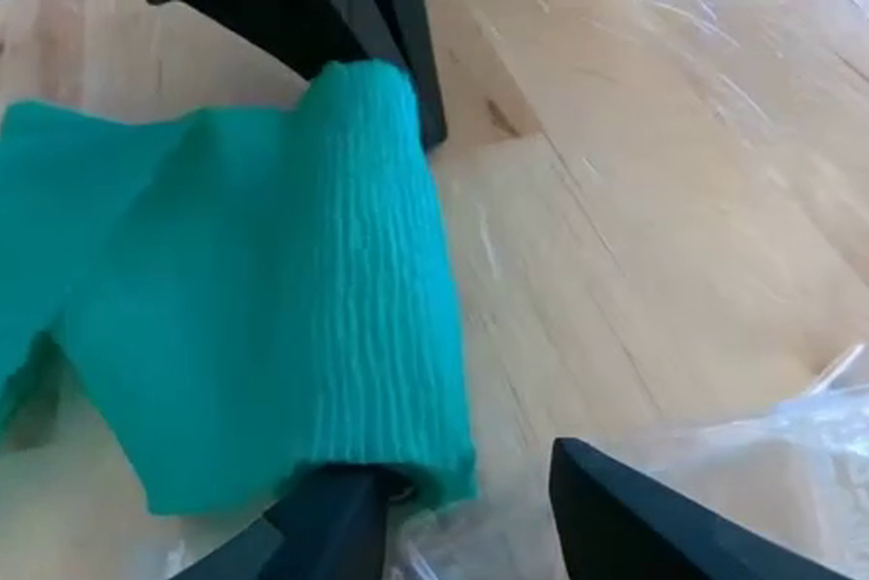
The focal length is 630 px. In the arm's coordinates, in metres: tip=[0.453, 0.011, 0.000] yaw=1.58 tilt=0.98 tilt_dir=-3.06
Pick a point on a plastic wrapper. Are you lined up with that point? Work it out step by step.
Plastic wrapper: at (795, 487)
Going straight down, the gripper lands at: (476, 460)
Gap right in the picture ≈ 0.056 m
Gap up in the picture ≈ -0.004 m
Picture right, in the arm's axes = (cos(yaw), sin(yaw)) = (cos(1.58), sin(1.58)) = (-0.009, 1.000)
Picture up, in the arm's axes = (-sin(yaw), cos(yaw)) = (-1.000, -0.009)
Move = gap right × picture right + gap up × picture up = 0.056 × (-0.009, 1.000) + (-0.004) × (-1.000, -0.009) = (0.003, 0.056) m
New position = tip + move = (0.453, 0.011) + (0.003, 0.056) = (0.456, 0.067) m
Length of the move = √(0.003² + 0.056²) = 0.056 m
Lined up (within 0.02 m)? 0.056 ≥ 0.02, so no
